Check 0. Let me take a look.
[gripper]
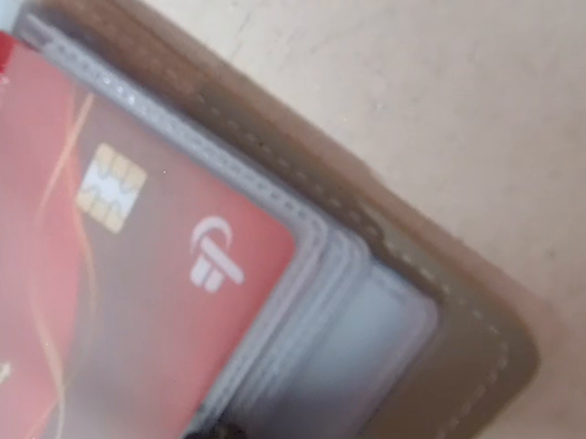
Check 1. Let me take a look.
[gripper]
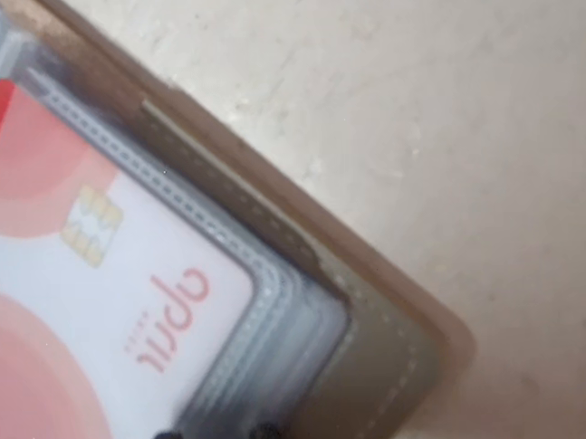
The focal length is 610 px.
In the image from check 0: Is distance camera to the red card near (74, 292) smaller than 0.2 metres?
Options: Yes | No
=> Yes
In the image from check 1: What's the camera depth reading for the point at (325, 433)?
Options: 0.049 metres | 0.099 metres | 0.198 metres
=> 0.099 metres
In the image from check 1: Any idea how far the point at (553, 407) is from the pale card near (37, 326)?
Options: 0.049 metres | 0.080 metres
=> 0.080 metres
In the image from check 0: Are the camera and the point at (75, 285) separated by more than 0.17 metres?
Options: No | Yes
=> No
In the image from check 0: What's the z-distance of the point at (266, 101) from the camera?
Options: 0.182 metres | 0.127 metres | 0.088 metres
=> 0.088 metres
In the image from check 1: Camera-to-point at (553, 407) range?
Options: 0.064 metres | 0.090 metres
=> 0.090 metres
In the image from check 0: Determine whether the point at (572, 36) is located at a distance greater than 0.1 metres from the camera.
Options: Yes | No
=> No
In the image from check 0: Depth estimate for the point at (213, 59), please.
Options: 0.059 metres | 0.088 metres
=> 0.088 metres
